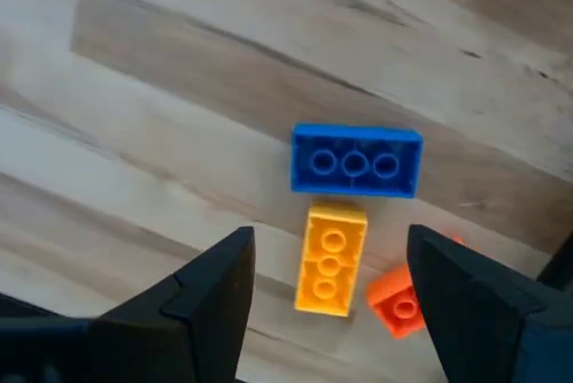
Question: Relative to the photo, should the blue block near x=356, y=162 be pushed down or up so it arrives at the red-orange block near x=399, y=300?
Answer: down

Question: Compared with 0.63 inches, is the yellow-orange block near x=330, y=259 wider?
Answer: yep

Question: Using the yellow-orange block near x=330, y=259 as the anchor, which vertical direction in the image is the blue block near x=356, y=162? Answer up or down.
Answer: up

